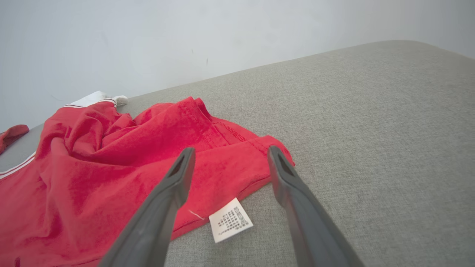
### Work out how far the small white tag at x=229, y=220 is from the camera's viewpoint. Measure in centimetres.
About 13.6 cm.

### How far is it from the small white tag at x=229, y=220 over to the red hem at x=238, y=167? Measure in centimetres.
About 4.7 cm.

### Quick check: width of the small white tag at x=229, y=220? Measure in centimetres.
About 2.9 cm.

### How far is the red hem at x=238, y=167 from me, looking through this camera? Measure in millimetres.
About 165 mm.

